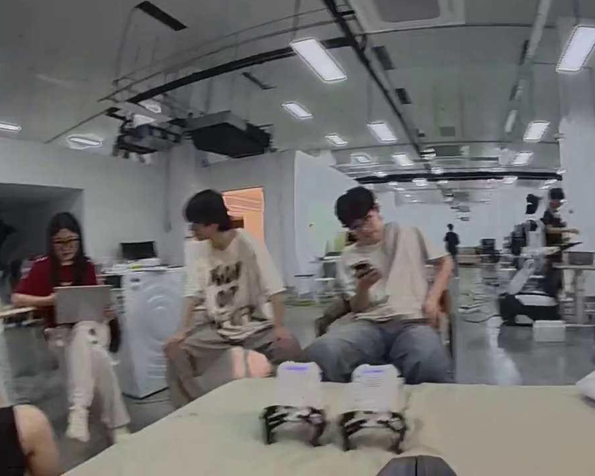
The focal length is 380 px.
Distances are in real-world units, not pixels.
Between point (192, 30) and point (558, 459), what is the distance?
25.212ft

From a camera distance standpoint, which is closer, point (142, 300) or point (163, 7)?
point (142, 300)

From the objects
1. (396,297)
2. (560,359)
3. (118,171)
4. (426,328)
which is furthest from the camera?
(118,171)

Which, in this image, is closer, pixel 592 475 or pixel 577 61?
pixel 592 475

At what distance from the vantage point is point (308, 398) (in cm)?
86.2

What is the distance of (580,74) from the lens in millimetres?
4857

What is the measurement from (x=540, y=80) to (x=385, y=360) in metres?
6.816

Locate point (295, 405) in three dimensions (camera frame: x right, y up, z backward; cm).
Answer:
(-2.1, -39.5, -85.0)

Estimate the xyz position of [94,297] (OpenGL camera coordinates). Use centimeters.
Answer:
(-106.6, -25.6, -180.5)

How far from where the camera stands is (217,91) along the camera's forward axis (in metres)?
7.751

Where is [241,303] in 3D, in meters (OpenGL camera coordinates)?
(-0.301, -0.337, -1.990)

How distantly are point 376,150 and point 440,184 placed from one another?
166.8 centimetres

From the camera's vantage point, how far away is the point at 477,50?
609.2 centimetres

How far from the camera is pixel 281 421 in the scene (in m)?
0.872

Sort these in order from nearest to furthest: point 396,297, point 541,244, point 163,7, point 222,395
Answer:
point 222,395 → point 396,297 → point 541,244 → point 163,7

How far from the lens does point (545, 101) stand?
5.929 m

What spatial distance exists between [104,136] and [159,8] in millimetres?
2609

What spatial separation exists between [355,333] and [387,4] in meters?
3.184

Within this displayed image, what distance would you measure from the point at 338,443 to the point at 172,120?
746.5cm

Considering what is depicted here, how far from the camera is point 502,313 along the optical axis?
3.779m

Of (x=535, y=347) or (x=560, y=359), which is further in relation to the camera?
(x=535, y=347)

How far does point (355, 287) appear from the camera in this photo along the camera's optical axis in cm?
174.1

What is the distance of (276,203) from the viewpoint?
773.9cm
